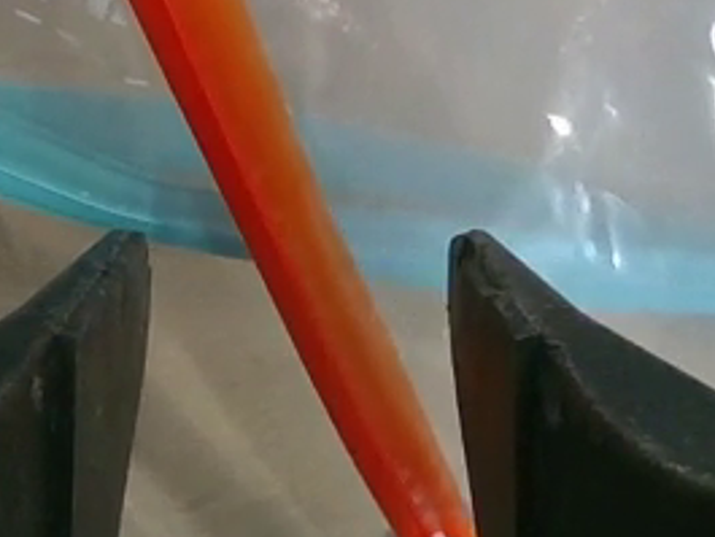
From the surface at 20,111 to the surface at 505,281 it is 7cm.
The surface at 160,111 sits 14cm from the camera.
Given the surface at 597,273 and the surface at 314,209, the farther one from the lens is the surface at 597,273.
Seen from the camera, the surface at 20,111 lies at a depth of 14cm.
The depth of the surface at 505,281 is 12cm.
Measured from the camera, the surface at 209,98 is 13cm away.
